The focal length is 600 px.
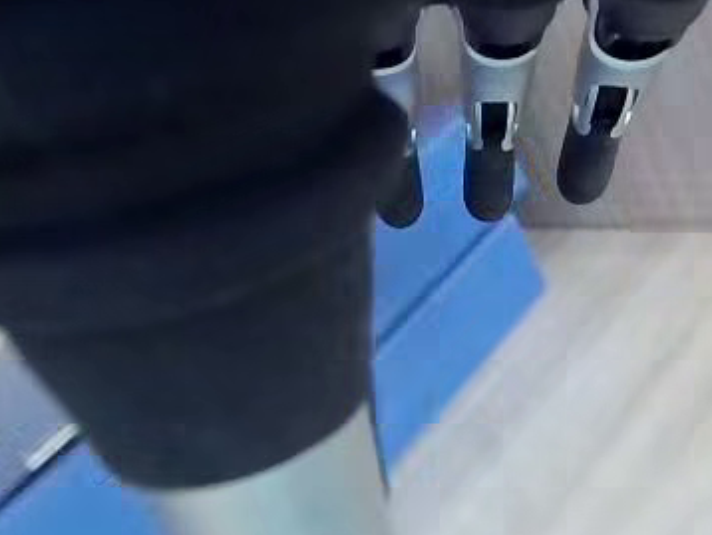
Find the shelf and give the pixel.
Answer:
(657, 448)

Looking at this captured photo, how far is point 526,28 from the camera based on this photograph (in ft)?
0.39

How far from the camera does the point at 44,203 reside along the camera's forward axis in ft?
0.15

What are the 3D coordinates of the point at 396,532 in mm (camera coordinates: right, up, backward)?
(13, -87, -189)

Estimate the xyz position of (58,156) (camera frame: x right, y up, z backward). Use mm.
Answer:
(-19, 7, -44)

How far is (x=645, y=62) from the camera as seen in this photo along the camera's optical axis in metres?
0.13

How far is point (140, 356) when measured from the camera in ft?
0.16

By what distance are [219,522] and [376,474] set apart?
1.8cm

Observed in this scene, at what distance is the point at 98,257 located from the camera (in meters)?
0.04

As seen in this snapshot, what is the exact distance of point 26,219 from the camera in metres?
0.05

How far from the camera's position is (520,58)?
0.14m

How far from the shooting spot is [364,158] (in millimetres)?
53

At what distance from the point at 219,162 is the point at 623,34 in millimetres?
101
